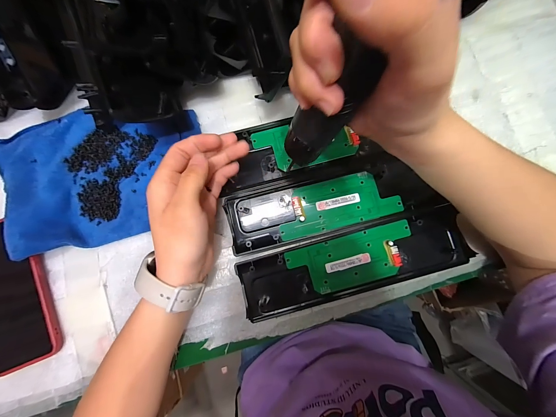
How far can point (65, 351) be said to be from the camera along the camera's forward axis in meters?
0.27

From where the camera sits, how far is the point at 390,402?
22.1 cm

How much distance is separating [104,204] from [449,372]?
3.919 ft

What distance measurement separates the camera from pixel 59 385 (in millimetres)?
270

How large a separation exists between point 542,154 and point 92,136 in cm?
52.3

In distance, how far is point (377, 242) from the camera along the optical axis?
0.26 meters

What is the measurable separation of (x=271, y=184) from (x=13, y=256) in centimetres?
27.8

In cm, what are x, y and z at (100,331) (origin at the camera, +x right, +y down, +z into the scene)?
(-19.8, 13.7, 27.0)

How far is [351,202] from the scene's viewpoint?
27.2cm

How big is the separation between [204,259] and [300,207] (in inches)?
4.54

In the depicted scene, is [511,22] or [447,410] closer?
[447,410]

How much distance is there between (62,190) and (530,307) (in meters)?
0.49

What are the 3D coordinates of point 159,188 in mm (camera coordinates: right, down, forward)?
(-95, -16, 196)

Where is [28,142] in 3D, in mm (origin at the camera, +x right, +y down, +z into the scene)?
(-293, -77, 284)

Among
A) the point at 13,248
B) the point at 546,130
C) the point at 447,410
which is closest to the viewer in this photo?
the point at 447,410

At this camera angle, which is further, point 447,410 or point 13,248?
point 13,248

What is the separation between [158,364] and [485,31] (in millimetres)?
514

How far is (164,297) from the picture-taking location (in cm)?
19.4

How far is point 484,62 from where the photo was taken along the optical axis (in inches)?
11.42

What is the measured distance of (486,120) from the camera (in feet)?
0.93

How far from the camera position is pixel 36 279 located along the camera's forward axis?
0.27 m

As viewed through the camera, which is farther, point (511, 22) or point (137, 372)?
point (511, 22)

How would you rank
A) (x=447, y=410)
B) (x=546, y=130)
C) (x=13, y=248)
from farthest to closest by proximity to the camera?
(x=546, y=130) → (x=13, y=248) → (x=447, y=410)
